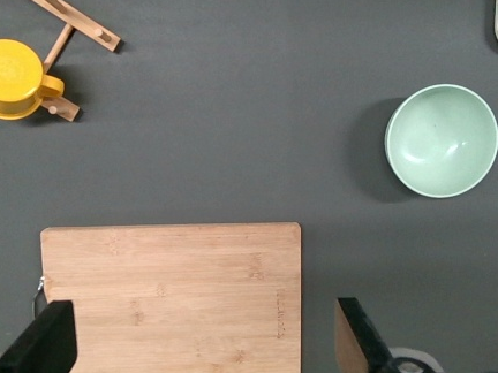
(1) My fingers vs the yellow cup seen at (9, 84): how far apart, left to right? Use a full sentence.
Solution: The lateral offset of the yellow cup seen at (9, 84) from the gripper fingertips is 222 mm to the left.
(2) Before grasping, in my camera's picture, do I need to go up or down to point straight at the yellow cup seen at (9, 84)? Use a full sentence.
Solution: The gripper, to aim squarely at the yellow cup seen at (9, 84), must move in the image up.
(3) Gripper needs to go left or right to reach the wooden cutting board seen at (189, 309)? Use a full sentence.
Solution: The lateral correction needed for the wooden cutting board seen at (189, 309) is to the left.
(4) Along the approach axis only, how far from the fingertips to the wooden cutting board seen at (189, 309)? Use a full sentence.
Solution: Measured along the approach axis, the fingertips are short of the wooden cutting board seen at (189, 309) by 404 mm.
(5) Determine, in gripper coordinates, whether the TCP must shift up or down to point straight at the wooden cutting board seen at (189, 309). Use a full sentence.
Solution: For pointing at the wooden cutting board seen at (189, 309), the required vertical shift in the gripper's frame is down.
